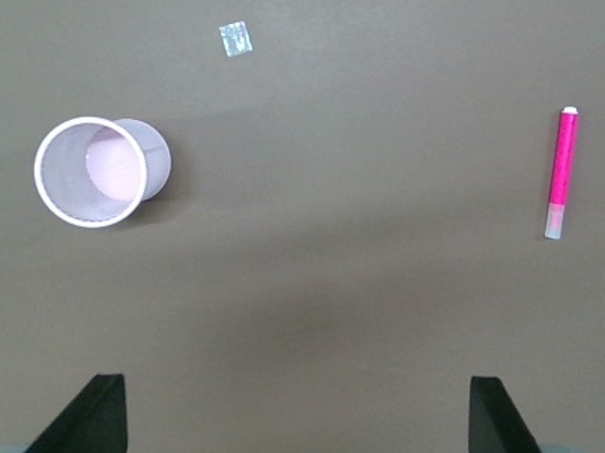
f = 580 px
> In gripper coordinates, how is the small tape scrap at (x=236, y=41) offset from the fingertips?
8.5 centimetres left, 15.0 centimetres up, 40.2 centimetres forward.
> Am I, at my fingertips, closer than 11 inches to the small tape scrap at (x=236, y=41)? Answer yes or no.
No
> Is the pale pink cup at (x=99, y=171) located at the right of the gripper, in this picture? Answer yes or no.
No
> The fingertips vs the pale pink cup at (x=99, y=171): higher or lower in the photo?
Lower.
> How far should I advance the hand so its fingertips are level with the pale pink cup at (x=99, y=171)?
Approximately 39.0 centimetres.
